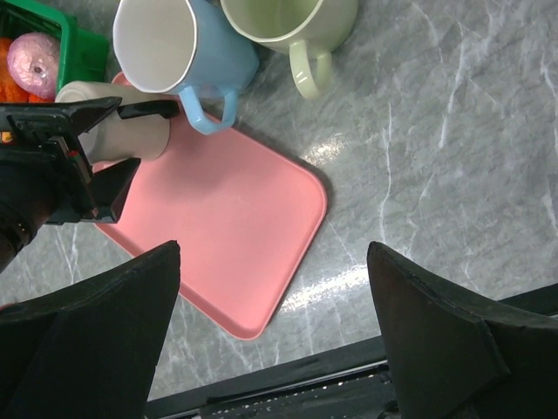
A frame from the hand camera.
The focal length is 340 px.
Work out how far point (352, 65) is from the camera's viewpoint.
Approx. 304 millimetres

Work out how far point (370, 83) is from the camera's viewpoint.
Approx. 301 millimetres

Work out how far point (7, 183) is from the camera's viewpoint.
Approx. 246 millimetres

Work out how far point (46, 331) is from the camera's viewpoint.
Approx. 68 millimetres

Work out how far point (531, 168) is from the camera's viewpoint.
Approx. 263 millimetres

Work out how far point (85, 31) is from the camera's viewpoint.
Approx. 389 millimetres

